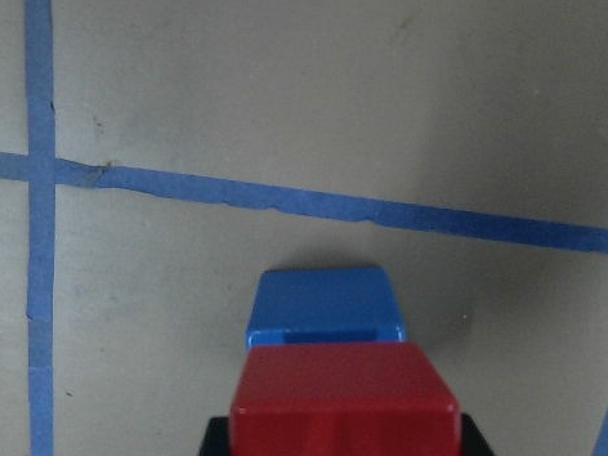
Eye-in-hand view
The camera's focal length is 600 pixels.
In this picture, how far from the camera is the spot at pixel [272, 432] in inches? Answer in a sentence.
Answer:
The camera is 5.2 in from the spot at pixel [272, 432].
In three-dimensional space, how far apart are the spot at pixel [568, 135] and the spot at pixel [533, 188] in inches? Tell me briefly.
Answer:
roughly 0.9 in
How far into the scene is the spot at pixel [533, 188], counting from the camera in inches? Tell me briefly.
Answer:
Maybe 8.6 in.
the depth at the spot at pixel [591, 16] in inches? Tell me briefly.
Answer:
Roughly 7.9 in from the viewpoint.
How much distance separates the camera from the spot at pixel [568, 135] in inches? Answer in a sentence.
Answer:
That's 8.4 in.
Find the depth of the spot at pixel [256, 99]. Use inches. Answer in a sentence.
Answer:
That's 8.3 in.
Estimate the distance between the camera and the spot at pixel [68, 148]. Use inches. Answer in a sentence.
Answer:
The spot at pixel [68, 148] sits about 8.6 in away.
Please compute the straight-line distance between the spot at pixel [256, 99] and the spot at pixel [591, 16]. Use inches. Tell me briefly.
Answer:
4.6 in or so.
